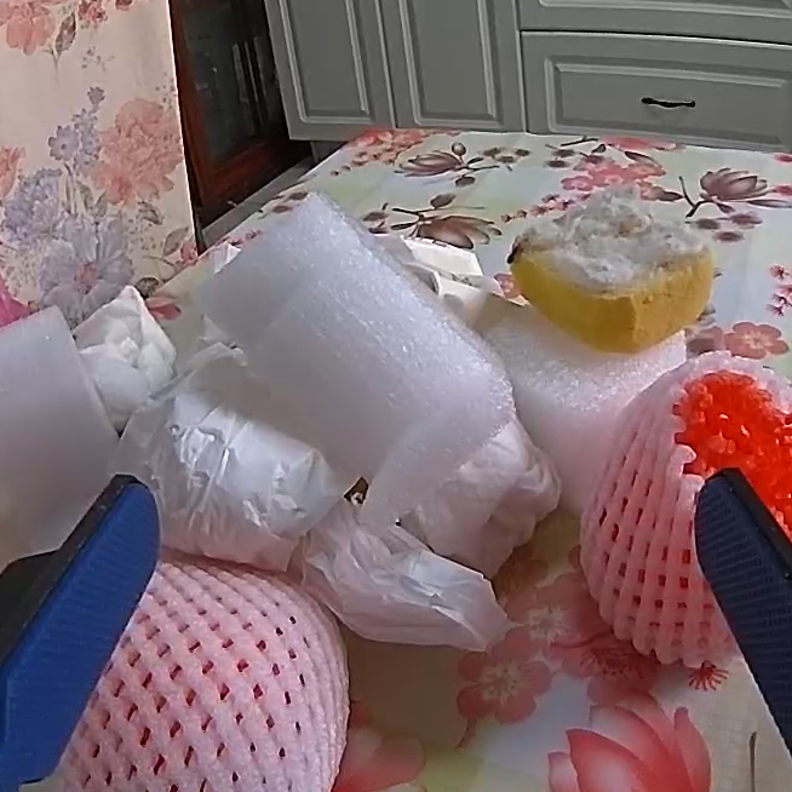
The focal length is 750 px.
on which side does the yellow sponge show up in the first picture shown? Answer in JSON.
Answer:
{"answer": "right"}
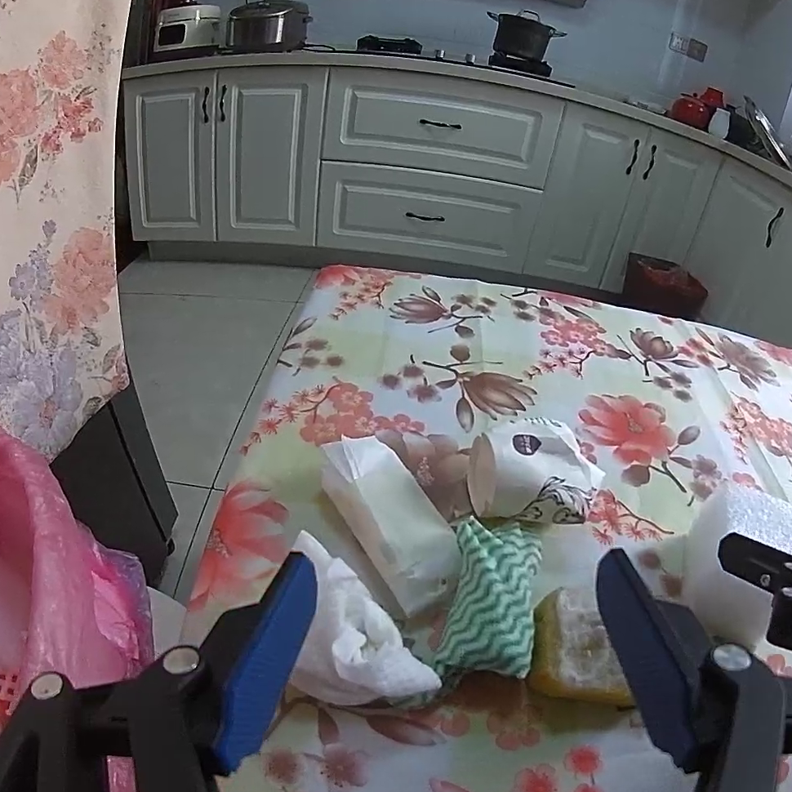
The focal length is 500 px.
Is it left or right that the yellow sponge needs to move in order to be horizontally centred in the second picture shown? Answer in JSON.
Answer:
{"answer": "left"}
